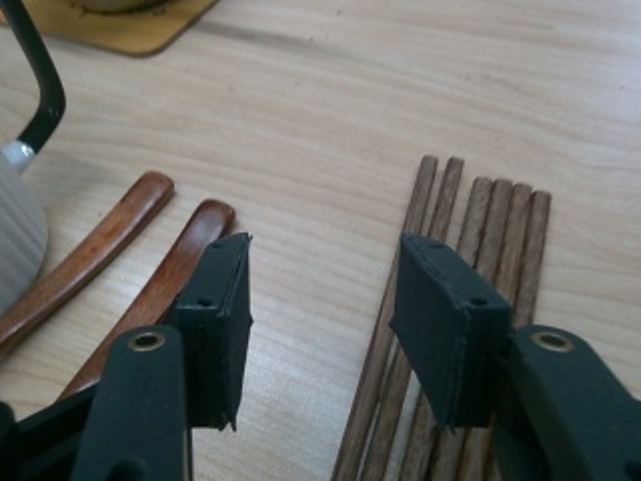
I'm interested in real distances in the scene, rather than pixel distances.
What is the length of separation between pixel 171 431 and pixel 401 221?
133mm

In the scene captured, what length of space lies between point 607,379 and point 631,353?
0.318 feet

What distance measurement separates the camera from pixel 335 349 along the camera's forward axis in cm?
14.1

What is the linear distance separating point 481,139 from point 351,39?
10.0 cm

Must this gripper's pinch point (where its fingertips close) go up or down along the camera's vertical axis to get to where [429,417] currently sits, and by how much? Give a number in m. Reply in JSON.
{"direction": "down", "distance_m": 0.043}

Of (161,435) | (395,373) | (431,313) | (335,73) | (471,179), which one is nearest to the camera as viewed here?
(161,435)

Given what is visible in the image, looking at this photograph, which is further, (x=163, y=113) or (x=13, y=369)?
(x=163, y=113)

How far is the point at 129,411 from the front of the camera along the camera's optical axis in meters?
0.053

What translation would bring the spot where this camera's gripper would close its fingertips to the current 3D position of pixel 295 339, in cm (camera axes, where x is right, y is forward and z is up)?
(-0.8, 3.0, -2.6)

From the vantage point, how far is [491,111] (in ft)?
0.680

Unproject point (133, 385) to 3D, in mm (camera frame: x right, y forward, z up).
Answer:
(-26, 57, -20)

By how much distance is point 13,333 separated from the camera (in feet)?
0.437

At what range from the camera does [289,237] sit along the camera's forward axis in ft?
0.545

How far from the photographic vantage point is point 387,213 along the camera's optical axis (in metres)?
0.173

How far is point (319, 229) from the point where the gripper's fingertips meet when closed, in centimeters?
5.7

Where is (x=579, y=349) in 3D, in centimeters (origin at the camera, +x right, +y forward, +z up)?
(3.9, 6.9, -1.6)

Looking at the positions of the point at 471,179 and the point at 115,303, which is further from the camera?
the point at 471,179

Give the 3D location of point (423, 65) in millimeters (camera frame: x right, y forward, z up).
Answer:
(53, 230, 91)

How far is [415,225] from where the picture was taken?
0.540 ft

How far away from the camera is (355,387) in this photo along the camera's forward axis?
13.3 centimetres

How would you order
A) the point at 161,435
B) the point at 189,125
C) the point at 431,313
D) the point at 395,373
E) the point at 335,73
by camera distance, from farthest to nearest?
the point at 335,73
the point at 189,125
the point at 395,373
the point at 431,313
the point at 161,435

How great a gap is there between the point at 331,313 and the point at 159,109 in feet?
0.462

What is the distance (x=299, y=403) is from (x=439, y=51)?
0.197 meters

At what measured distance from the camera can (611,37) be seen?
24.1cm

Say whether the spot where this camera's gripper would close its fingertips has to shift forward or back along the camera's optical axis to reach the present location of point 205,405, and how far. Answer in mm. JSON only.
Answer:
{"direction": "back", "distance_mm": 40}

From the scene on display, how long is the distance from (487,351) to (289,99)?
6.81 inches
